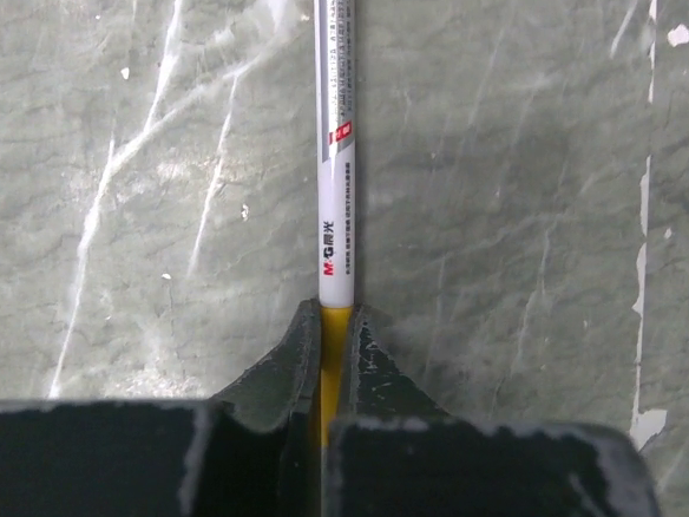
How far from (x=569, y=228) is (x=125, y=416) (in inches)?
5.91

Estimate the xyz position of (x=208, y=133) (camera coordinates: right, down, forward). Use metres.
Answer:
(-0.039, -0.035, 0.146)

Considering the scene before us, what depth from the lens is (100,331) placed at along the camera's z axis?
0.151m

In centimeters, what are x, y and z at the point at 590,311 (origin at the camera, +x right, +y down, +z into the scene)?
(7.9, 1.7, 16.1)

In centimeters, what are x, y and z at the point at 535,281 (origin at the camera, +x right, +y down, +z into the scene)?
(6.0, 0.7, 15.8)

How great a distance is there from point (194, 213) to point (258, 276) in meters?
0.026

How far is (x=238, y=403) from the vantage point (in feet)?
0.257

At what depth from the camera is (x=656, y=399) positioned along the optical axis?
16.6 centimetres

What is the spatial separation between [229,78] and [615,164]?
0.119 meters

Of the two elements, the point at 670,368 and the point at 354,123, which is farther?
the point at 670,368

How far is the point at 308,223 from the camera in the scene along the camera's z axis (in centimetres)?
15.1

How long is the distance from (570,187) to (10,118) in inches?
6.44

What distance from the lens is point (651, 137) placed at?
6.08 inches

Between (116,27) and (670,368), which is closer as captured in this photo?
(116,27)

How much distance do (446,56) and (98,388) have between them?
0.142 m

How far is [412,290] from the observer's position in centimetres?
15.6

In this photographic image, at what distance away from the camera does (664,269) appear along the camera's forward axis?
16.1cm

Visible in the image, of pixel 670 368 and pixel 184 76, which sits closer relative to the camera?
pixel 184 76

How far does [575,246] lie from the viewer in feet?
0.517

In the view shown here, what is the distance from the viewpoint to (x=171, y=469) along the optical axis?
3.3 cm

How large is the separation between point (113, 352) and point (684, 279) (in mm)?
181
